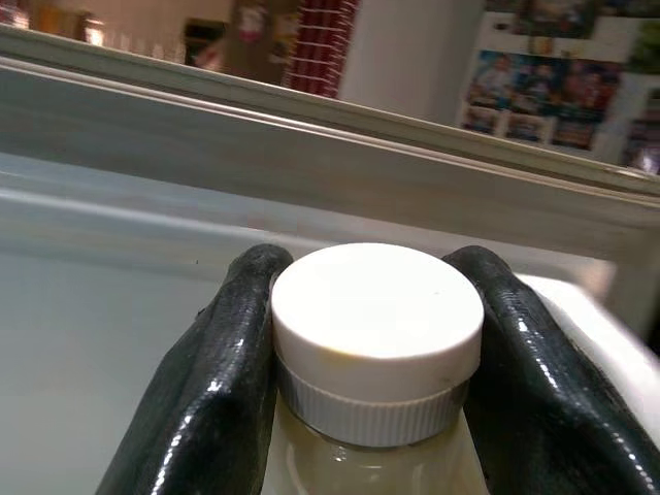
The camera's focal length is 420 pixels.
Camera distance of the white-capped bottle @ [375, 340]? The depth is 2.4 in.
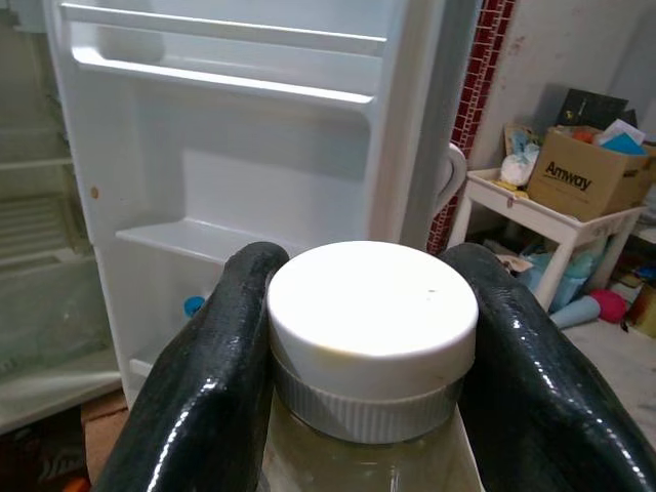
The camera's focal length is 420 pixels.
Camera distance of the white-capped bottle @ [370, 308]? The depth is 2.6 in.
